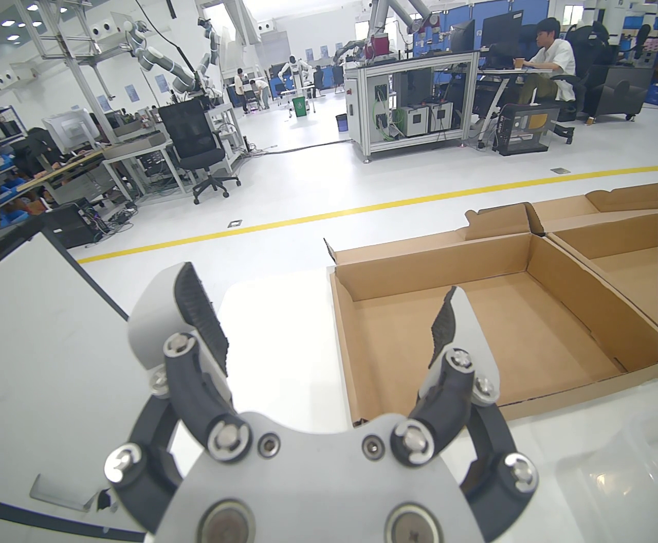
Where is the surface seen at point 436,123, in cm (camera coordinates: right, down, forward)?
(130.7, -171.1, 269.9)

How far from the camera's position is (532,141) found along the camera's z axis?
2.404m

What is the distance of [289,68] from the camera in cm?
536.3

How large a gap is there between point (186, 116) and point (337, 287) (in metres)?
3.249

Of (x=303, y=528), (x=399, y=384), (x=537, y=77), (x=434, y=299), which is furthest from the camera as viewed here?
(x=537, y=77)

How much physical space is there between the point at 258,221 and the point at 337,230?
0.789 m

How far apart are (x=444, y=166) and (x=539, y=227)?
2.498 m

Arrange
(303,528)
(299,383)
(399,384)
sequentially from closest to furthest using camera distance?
1. (303,528)
2. (399,384)
3. (299,383)

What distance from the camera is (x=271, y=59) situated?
5.269m

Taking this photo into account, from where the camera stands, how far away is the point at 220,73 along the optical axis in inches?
139.24

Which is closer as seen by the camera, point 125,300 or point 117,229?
point 125,300

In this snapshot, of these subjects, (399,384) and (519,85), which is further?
(519,85)

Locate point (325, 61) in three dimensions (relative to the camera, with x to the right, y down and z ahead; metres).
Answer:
(0.112, -4.576, 5.075)

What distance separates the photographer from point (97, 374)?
0.433 metres

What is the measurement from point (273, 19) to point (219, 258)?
5927 mm

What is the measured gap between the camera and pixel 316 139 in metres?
3.965

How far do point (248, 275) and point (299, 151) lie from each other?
271.4 centimetres

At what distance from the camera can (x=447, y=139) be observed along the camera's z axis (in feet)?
9.186

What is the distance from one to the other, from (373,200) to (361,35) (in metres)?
4.542

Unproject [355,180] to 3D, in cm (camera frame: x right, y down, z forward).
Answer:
(37.2, -99.0, 255.2)

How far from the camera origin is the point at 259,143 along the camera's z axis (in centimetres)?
428.9

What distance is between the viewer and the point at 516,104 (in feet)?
7.619
